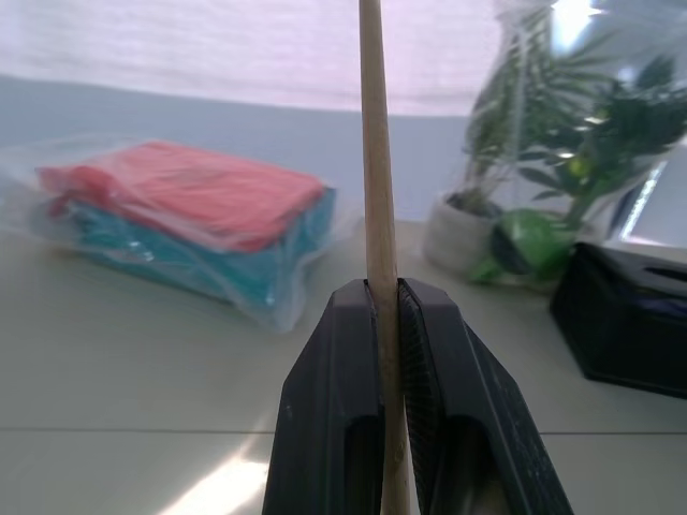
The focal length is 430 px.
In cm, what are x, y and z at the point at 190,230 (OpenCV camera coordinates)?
(-12.7, -2.6, 35.3)

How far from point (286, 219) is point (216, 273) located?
8.8 cm

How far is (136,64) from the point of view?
734 millimetres

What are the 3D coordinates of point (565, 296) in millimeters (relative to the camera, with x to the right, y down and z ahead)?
(218, 35, 416)

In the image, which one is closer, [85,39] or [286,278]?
[286,278]

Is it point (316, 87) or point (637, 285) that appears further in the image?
point (316, 87)

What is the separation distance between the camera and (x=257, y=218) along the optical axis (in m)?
0.391

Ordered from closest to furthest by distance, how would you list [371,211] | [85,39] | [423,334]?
[423,334] < [371,211] < [85,39]

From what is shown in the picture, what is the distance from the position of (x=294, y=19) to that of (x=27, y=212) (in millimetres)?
516

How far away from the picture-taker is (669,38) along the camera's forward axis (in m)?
0.346

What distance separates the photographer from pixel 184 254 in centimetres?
34.6

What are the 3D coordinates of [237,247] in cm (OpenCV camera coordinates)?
(-8.7, -1.1, 34.9)

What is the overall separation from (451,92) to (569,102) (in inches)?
15.73

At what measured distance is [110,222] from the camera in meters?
0.369

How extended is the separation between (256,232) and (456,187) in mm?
228

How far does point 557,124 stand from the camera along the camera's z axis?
0.397 meters

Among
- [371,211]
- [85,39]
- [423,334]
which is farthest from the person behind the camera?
[85,39]

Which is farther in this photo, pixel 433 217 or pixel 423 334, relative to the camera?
pixel 433 217

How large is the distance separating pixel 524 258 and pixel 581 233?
0.277 feet

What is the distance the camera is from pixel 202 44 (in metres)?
0.717

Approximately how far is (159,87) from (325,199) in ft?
1.562

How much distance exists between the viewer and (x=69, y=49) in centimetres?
71.6

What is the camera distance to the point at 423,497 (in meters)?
0.071
